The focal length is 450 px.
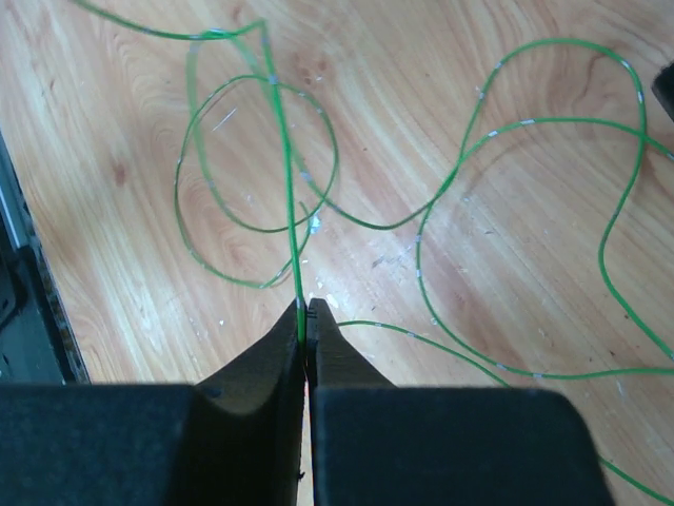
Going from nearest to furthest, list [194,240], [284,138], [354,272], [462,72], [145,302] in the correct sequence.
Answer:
1. [462,72]
2. [354,272]
3. [284,138]
4. [194,240]
5. [145,302]

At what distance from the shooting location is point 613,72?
0.18m

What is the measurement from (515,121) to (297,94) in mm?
118

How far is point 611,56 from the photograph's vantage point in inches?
6.95

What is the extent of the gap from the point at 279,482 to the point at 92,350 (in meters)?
0.33

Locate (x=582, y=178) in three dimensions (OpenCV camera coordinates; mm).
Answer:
(98, -30, 180)

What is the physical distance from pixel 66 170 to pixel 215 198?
0.17 m

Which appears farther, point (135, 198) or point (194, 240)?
point (135, 198)

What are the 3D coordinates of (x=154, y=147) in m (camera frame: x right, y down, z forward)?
(-0.126, -0.073, 0.309)

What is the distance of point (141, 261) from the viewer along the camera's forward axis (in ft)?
1.02

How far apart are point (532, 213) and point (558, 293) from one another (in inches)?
1.35

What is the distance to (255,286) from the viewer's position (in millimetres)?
261

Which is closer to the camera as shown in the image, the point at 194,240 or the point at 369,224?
the point at 369,224

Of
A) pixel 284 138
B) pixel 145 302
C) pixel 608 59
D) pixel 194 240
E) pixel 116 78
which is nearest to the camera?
pixel 608 59

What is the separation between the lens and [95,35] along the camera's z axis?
0.35 m

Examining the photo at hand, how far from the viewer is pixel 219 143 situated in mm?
279

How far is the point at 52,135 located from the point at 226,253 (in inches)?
8.88

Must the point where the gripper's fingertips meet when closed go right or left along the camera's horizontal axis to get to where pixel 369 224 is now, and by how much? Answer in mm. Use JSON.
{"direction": "right", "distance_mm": 25}

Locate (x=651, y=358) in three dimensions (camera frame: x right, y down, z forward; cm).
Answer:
(11.6, 3.9, 16.8)

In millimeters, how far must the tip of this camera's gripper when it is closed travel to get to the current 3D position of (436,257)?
82

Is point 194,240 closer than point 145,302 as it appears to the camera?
Yes

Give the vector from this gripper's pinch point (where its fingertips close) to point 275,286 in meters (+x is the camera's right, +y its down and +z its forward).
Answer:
(-0.026, 0.000, 0.105)

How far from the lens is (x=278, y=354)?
0.312 feet

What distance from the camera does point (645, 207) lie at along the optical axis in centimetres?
17.0

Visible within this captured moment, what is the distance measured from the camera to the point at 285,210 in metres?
0.25

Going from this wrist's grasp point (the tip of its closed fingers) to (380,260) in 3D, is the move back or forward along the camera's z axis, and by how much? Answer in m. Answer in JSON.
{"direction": "forward", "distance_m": 0.074}

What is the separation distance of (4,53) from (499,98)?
466 mm
